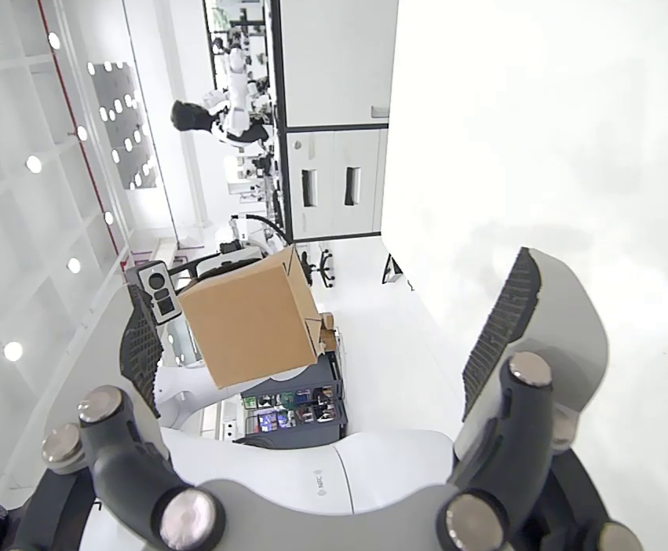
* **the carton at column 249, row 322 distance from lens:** 0.28 meters
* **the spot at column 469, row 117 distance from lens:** 0.49 meters
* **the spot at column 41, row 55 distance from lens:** 5.32 meters
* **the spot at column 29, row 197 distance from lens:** 4.97 meters
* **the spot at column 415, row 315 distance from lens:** 2.83 meters
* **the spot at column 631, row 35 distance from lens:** 0.26 meters
